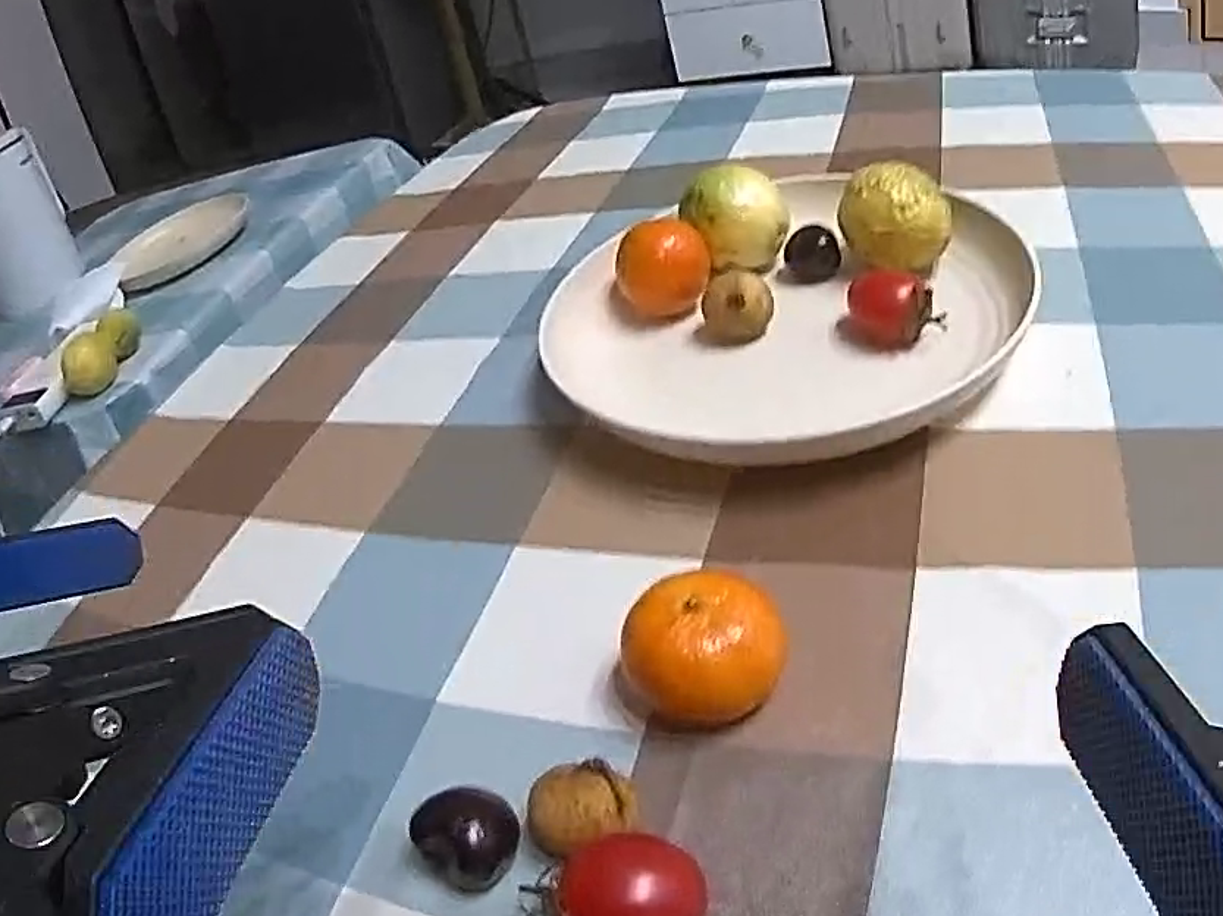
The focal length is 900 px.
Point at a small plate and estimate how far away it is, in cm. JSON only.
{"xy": [805, 392], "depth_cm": 33.2}
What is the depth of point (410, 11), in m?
2.095
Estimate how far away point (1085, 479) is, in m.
0.270
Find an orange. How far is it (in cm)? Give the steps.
Position in the image: (699, 637)
Endpoints: (621, 648), (786, 648)
Size in pixels = 786 - 621 = 165 px
Physical size ≈ 4.1 cm
Distance = focal length × physical size / size in pixels = 900 × 4.1 / 165 = 22.4 cm
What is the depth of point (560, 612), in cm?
27.1
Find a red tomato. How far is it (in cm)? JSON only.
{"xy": [633, 896], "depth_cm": 16.5}
